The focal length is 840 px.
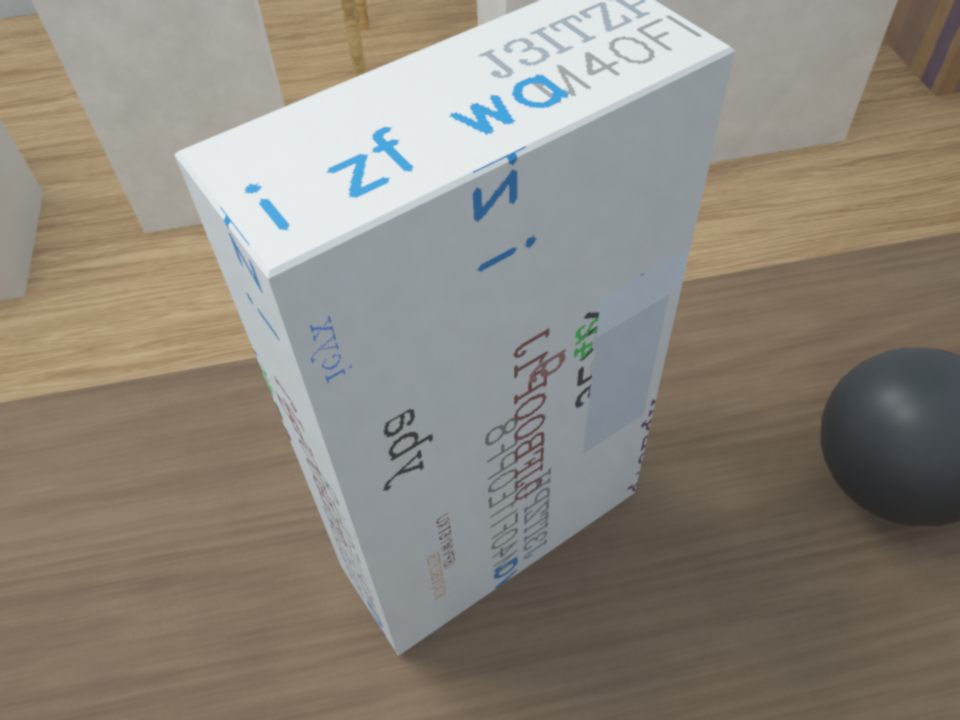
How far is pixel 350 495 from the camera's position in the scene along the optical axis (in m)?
0.178

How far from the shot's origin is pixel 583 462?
0.797 ft

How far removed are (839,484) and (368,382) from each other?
18.2 centimetres

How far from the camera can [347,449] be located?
166 mm

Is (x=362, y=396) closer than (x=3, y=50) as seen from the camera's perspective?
Yes

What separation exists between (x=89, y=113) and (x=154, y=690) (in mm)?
1429

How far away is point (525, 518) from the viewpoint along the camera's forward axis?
0.804 feet

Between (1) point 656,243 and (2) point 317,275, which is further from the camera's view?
(1) point 656,243

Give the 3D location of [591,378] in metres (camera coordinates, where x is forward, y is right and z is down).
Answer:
(0.210, 0.028, 0.005)

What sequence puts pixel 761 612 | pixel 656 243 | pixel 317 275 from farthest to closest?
pixel 761 612
pixel 656 243
pixel 317 275

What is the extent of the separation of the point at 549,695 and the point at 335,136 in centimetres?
18.1

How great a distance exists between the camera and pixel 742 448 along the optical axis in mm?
299

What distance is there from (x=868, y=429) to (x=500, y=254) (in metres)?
0.153

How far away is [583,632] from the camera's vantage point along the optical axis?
261 millimetres

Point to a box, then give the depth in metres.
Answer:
[470,285], 0.154 metres

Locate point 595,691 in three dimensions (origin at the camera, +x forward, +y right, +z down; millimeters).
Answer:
(250, 34, 99)

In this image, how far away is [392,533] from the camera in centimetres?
20.1

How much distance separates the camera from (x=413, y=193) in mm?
133
